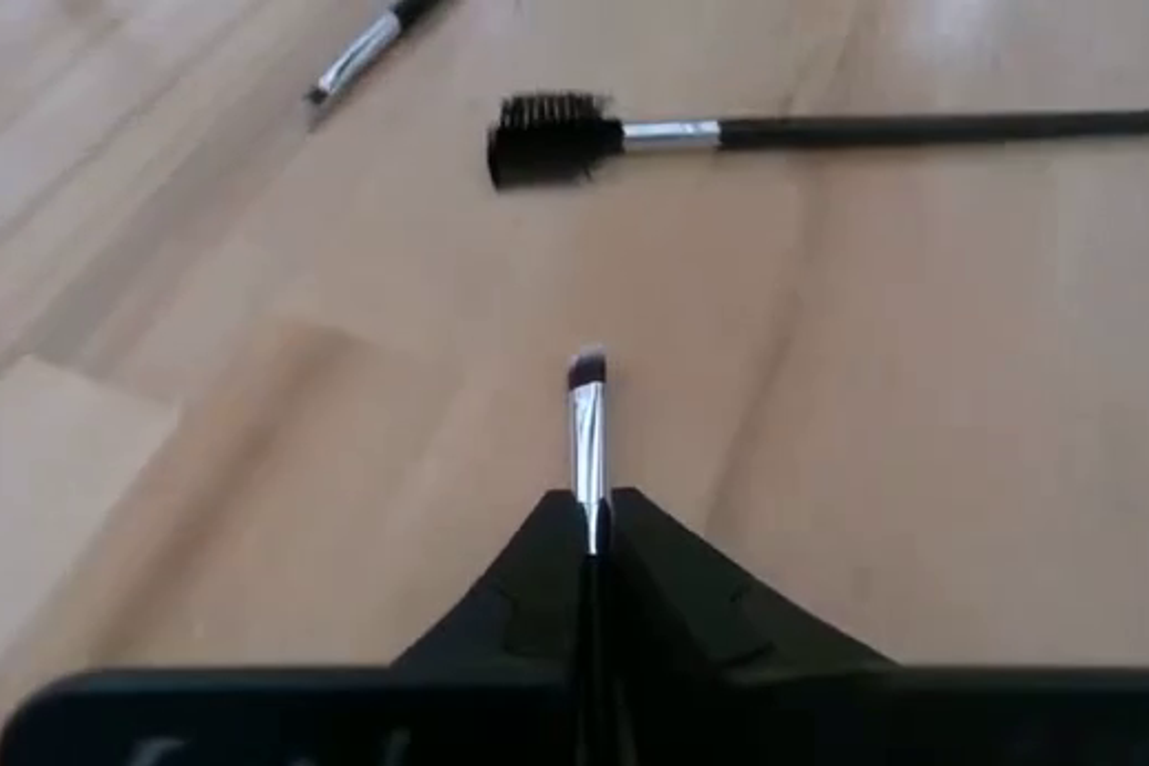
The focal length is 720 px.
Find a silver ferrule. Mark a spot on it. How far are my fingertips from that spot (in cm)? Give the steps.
Where the fingertips would meet: pixel (599, 530), depth ≈ 11.0 cm
Silver ferrule: pixel (691, 133), depth ≈ 12.4 cm
Forward = object depth − fingertip depth = 12.4 − 11.0 = 1.4 cm
Right of the fingertips ≈ 1.7 cm
Down from the fingertips ≈ -6.6 cm
Straight-line distance = √(forward² + right² + down²) = √(1.4² + 1.7² + (-6.6)²) = 7.0 cm
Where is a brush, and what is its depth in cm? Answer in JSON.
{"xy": [554, 136], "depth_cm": 12.7}
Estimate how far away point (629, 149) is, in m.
0.126
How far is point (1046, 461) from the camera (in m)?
0.092
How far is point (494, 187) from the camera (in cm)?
12.4
